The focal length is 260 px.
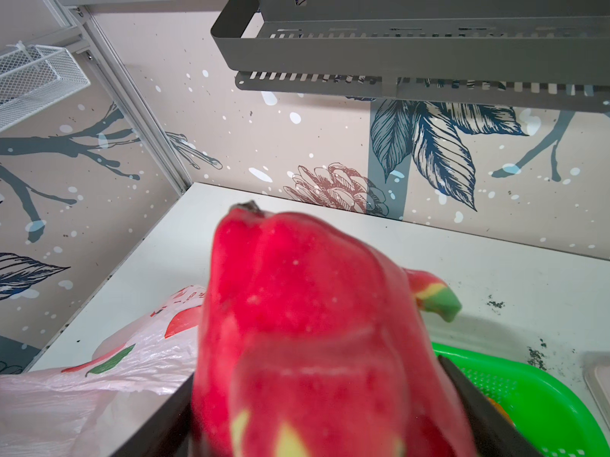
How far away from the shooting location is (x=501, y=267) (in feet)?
1.525

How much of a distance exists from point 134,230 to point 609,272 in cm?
105.0

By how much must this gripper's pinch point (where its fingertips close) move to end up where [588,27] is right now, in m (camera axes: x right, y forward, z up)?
(0.279, 0.137, 0.241)

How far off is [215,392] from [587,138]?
54.4 cm

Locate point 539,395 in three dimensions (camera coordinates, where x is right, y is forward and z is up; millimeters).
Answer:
(280, 283, -186)

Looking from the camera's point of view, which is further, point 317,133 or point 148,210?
point 148,210

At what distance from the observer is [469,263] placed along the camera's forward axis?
1.579ft

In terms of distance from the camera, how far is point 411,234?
1.788 ft

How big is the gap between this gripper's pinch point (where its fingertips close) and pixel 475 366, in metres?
0.315

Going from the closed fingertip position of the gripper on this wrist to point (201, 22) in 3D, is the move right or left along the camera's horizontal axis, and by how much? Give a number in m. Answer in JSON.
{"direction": "left", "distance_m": 0.185}

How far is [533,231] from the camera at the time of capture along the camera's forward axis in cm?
47.5

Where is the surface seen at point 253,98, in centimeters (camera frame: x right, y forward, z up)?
(-10.0, 52.5, 24.6)

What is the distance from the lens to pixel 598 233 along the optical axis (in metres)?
0.424

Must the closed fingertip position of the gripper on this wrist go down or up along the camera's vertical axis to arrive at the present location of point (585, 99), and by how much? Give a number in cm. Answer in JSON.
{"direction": "up", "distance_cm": 15.6}

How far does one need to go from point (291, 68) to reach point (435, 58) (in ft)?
0.475

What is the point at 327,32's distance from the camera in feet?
1.079

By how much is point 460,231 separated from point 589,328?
0.249 meters

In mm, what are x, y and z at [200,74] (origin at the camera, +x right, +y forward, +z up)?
(-207, 533, 290)

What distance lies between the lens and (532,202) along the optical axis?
440 mm

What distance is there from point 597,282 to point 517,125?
0.313 m

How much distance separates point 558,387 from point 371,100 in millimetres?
450

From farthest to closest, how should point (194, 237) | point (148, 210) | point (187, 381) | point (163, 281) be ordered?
point (148, 210)
point (194, 237)
point (163, 281)
point (187, 381)

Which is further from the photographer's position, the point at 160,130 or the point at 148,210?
the point at 148,210

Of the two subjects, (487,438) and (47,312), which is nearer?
(487,438)

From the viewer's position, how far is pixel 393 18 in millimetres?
306

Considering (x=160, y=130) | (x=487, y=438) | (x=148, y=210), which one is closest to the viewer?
(x=487, y=438)

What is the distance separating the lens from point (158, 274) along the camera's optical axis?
1.968 feet
